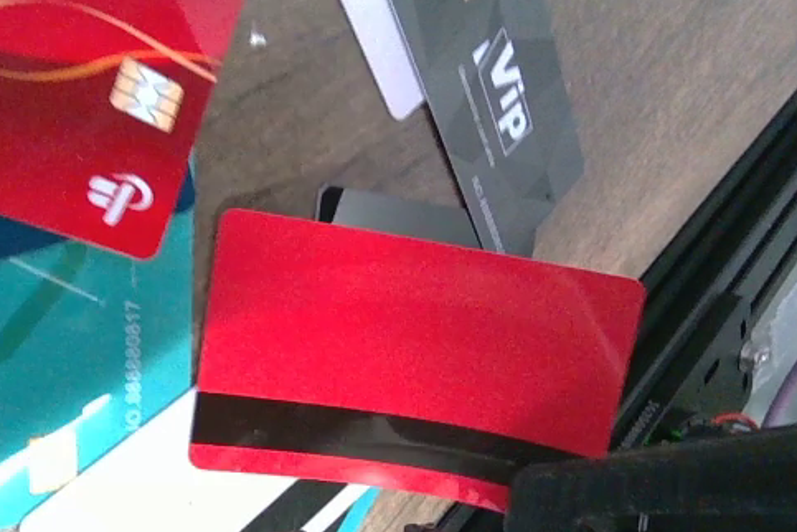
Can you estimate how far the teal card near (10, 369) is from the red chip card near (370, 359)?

0.066 m

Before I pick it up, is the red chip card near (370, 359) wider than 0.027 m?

Yes

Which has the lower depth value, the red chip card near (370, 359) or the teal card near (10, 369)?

The teal card

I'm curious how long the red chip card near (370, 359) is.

0.086 m

